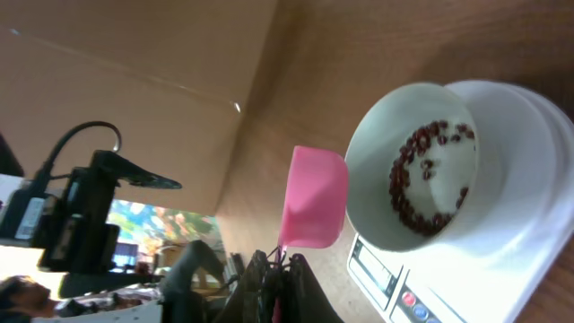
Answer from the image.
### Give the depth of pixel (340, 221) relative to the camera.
4.1 inches

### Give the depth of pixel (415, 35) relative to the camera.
13.3 inches

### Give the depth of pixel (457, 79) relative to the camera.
10.8 inches

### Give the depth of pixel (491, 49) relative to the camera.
9.8 inches

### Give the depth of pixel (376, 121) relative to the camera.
9.7 inches

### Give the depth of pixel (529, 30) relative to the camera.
8.9 inches

